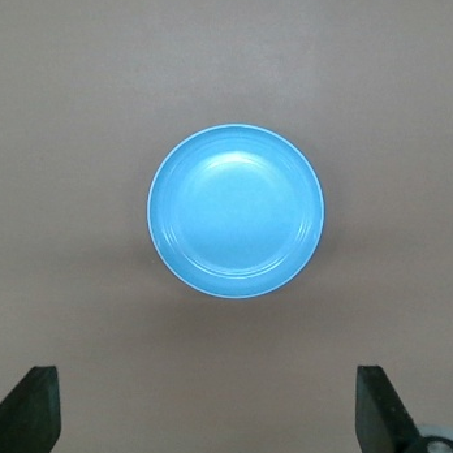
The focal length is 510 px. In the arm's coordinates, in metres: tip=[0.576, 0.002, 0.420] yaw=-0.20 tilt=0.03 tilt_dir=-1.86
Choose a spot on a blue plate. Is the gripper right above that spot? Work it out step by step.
Blue plate: at (234, 203)
Where the gripper would land: (233, 196)
Error right in the image ≈ 0.002 m
Error up in the image ≈ -0.009 m
Image right, in the arm's axes = (cos(yaw), sin(yaw)) = (cos(-0.20), sin(-0.20)) = (0.980, -0.199)
Image up, in the arm's axes = (-sin(yaw), cos(yaw)) = (0.199, 0.980)
Move = error right * image right + error up * image up = 0.002 * (0.980, -0.199) + (-0.009) * (0.199, 0.980) = (0.000, -0.009) m
Goal = tip + move = (0.576, 0.002) + (0.000, -0.009) = (0.576, -0.007) m
Distance to move = sqrt(0.000^2 + (-0.009)^2) = 0.009 m
Lined up (within 0.02 m)? 0.009 < 0.02, so yes
